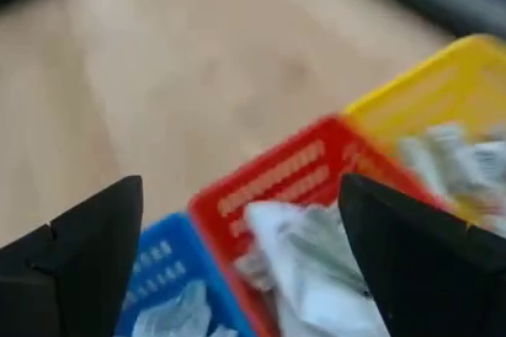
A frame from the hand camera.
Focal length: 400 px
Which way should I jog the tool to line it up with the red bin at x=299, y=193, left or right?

right

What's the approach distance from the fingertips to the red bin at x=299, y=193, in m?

0.138m

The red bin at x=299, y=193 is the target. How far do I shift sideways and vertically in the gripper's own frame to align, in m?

right by 0.056m, then down by 0.083m

